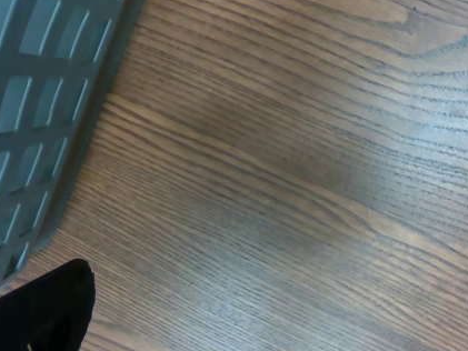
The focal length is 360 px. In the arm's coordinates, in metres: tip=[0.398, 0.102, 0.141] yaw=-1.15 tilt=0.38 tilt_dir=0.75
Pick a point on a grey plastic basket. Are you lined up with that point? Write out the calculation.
Grey plastic basket: pixel (30, 11)
Going straight down, the gripper lands at: (306, 181)
Gap right in the image ~ -0.106 m
Gap up in the image ~ 0.084 m
Image right, in the arm's axes = (cos(yaw), sin(yaw)) = (cos(-1.15), sin(-1.15)) = (0.408, -0.913)
Image up, in the arm's axes = (-sin(yaw), cos(yaw)) = (0.913, 0.408)
Move = gap right * image right + gap up * image up = -0.106 * (0.408, -0.913) + 0.084 * (0.913, 0.408) = (0.033, 0.131) m
Goal = tip + move = (0.398, 0.102) + (0.033, 0.131) = (0.431, 0.233) m
Distance to move = sqrt(0.033**2 + 0.131**2) = 0.135 m
Lined up (within 0.02 m)? 0.135 >= 0.02, so no
